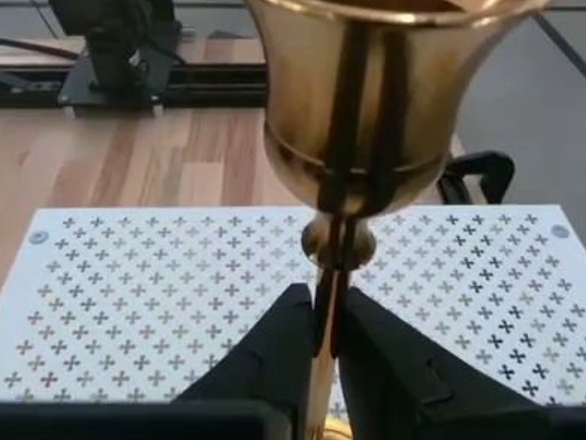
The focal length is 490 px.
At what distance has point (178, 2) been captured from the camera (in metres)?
2.933

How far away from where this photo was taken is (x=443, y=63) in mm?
68

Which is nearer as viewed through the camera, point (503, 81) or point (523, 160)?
point (523, 160)

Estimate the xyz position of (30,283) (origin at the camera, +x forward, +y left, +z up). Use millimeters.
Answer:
(250, 138, -33)

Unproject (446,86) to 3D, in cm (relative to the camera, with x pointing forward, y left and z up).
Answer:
(7.2, -2.3, 2.0)

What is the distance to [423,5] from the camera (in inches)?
3.50

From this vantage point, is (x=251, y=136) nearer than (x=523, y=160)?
Yes

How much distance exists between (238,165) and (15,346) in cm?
33.8

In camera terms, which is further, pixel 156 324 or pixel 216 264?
pixel 216 264

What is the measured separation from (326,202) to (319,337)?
3.0 cm

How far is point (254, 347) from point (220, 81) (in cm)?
60.2

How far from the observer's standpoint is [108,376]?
21.6 centimetres

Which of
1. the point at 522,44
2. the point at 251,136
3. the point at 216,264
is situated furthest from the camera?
the point at 522,44

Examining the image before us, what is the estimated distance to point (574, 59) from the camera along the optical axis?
2539 mm

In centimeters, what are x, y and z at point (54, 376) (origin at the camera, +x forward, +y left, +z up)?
(21.5, 10.8, -7.1)

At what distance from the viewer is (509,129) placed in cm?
211.5

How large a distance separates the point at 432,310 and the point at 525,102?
232.6cm

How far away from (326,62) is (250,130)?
0.516 metres

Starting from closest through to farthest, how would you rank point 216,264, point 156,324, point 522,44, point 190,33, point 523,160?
1. point 156,324
2. point 216,264
3. point 190,33
4. point 523,160
5. point 522,44

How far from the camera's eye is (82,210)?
0.289 meters

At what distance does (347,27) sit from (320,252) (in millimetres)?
43

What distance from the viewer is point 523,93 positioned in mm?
2310

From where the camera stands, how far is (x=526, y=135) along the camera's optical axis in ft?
6.870
